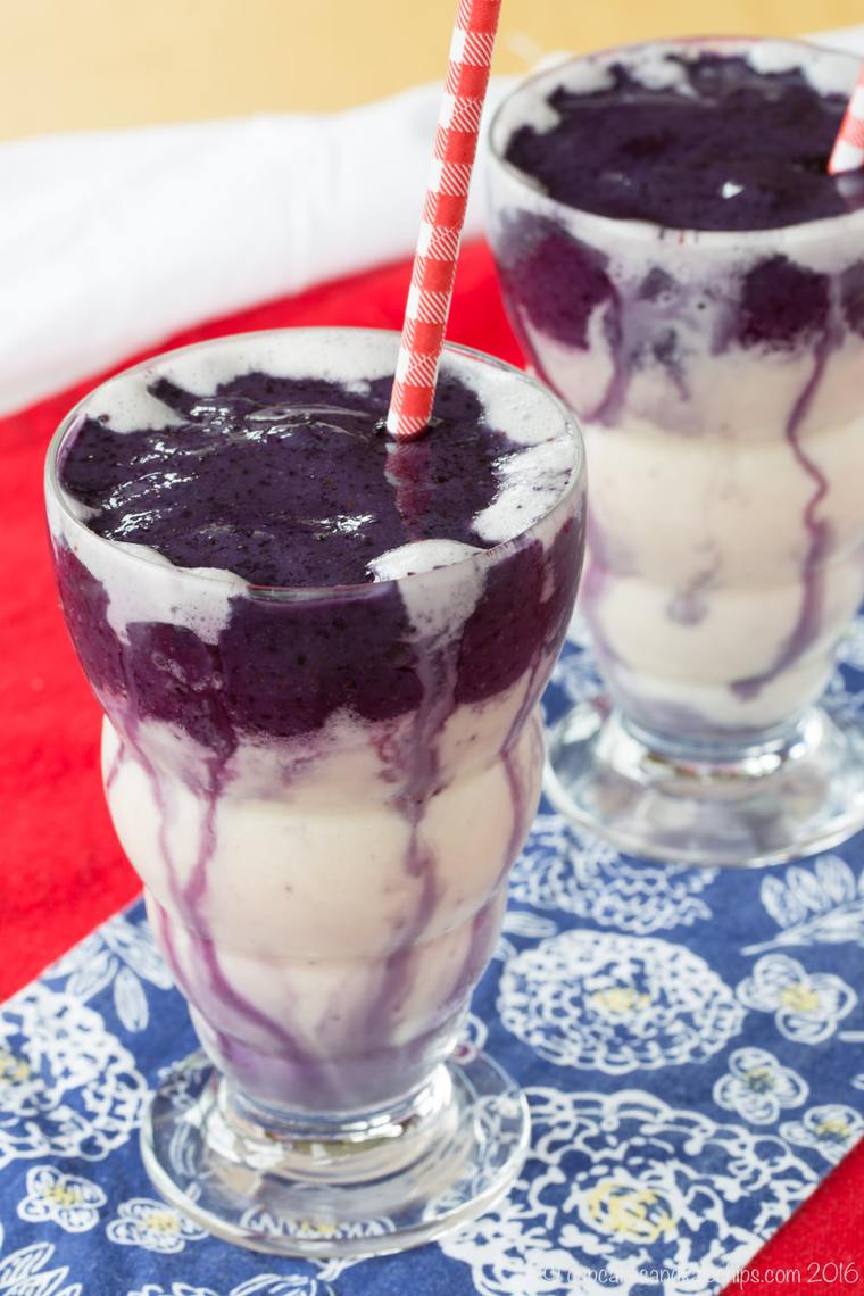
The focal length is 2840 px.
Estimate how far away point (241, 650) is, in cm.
46.5
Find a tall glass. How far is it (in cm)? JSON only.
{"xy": [325, 829], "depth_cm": 49.1}
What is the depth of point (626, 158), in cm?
62.7
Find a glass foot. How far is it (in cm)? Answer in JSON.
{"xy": [335, 1162], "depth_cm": 55.0}
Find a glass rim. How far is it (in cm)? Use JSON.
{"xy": [327, 589], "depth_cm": 45.8}
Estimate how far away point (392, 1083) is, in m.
0.542
